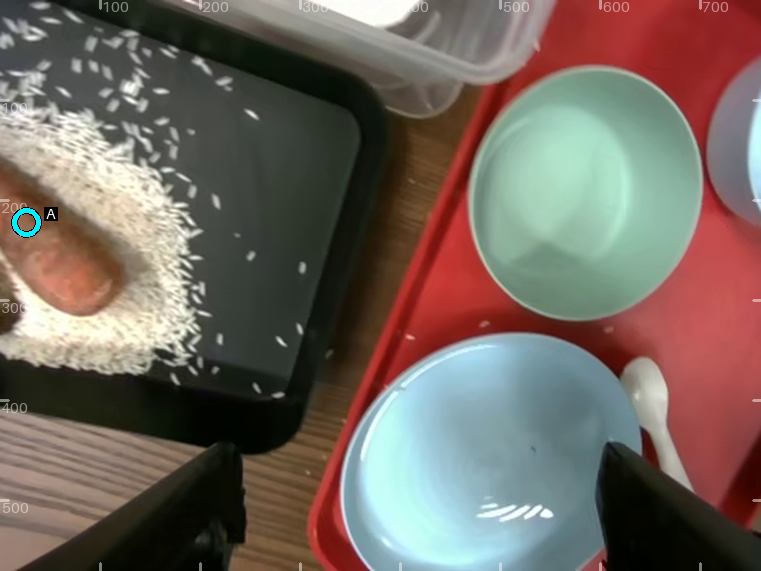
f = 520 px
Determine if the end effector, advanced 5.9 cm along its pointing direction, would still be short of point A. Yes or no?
Yes.
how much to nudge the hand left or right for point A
Left: 16.8 cm.
